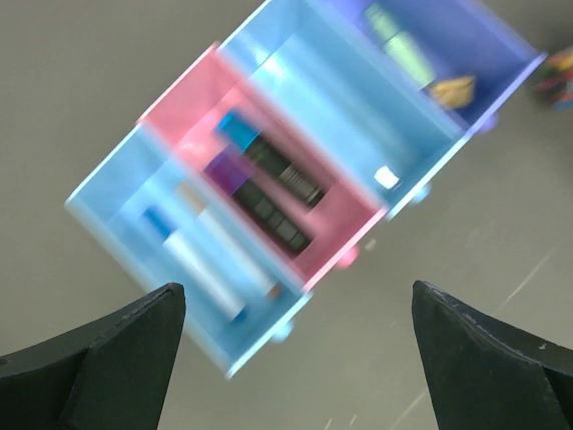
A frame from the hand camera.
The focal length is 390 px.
[request] Where does the green highlighter sit laterally compared with the fingertips? No need to be exact.
[reply] That's 9 centimetres to the right.
[request] If I wanted my jaws lined up with the blue bin located at 138,177, how far would I slide sideways? No need to be exact.
[reply] 13 centimetres to the left to line up with the blue bin located at 138,177.
[request] How far must you still advance to be level with the pink bin located at 184,115? No need to be exact.
[reply] 19 centimetres in the pointing direction.
[request] The pink bin located at 184,115 left of the gripper? (yes/no)
[reply] Yes.
